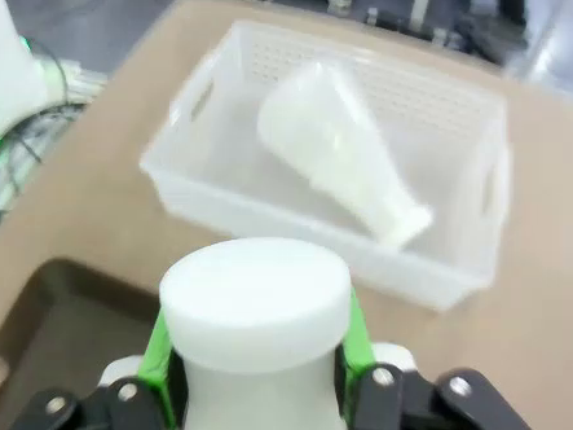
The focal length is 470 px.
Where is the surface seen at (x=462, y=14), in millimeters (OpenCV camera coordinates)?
(914, -1016, 2142)

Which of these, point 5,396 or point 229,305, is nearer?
point 229,305

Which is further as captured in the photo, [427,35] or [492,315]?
[427,35]

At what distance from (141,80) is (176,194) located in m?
0.212

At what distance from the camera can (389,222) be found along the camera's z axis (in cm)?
37.5

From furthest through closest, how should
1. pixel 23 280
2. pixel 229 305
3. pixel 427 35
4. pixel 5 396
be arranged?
pixel 427 35 > pixel 23 280 > pixel 5 396 > pixel 229 305

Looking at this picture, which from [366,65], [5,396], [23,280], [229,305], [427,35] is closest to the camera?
[229,305]

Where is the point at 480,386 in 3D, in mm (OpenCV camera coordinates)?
(45, 39, 97)

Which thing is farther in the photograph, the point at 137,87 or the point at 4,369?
the point at 137,87

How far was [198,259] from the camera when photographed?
133 mm

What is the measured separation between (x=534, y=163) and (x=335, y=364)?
46.3 centimetres

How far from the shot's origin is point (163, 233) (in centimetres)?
40.8

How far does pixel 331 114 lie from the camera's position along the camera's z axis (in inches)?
15.05

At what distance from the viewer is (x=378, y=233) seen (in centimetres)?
38.6

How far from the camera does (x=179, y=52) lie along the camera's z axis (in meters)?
0.547

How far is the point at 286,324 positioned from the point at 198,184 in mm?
256

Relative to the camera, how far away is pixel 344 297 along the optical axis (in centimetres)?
11.9

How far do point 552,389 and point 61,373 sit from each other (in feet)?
1.353

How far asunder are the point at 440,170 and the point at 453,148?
35 mm

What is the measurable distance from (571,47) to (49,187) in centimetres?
269.0

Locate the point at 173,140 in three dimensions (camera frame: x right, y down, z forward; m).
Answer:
(-0.096, -0.064, 0.392)

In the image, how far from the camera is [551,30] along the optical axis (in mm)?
1433

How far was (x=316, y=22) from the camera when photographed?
1.958ft
